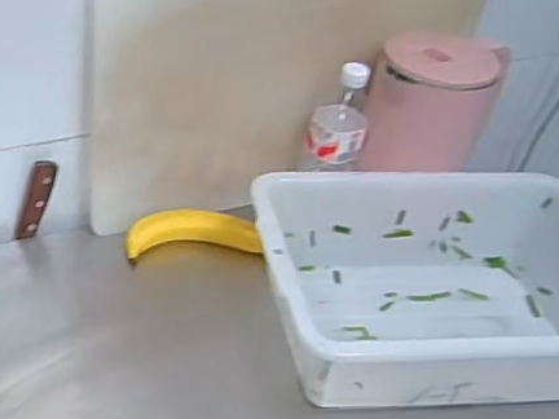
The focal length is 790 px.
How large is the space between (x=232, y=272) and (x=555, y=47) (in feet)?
2.18

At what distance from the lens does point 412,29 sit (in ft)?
3.48

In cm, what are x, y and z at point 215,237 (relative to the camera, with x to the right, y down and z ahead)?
(-8.1, 3.4, 97.7)

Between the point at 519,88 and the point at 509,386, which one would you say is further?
the point at 519,88

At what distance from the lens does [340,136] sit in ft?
3.29

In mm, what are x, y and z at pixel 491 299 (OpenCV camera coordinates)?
(245, 107, 1007)

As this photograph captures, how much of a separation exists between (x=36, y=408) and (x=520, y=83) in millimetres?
920

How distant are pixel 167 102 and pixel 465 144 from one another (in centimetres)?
37.0

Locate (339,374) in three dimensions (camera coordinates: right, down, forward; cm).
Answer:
(5.4, 15.8, 78.6)

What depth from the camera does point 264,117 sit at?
1.03 m

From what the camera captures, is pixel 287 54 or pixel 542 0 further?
pixel 542 0

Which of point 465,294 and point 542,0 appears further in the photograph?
point 542,0

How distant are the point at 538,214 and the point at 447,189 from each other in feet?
0.37

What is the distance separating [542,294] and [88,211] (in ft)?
1.81

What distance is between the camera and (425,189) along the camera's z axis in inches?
39.12

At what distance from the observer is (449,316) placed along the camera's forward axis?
0.98 meters

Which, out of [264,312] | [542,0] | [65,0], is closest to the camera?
[65,0]

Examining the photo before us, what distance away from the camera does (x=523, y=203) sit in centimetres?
101.5

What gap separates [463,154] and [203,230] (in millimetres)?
338

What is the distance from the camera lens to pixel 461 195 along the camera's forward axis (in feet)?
3.29

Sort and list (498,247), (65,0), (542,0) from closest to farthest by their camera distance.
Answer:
(65,0) → (498,247) → (542,0)

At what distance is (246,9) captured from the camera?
3.125ft

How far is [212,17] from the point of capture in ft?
3.06
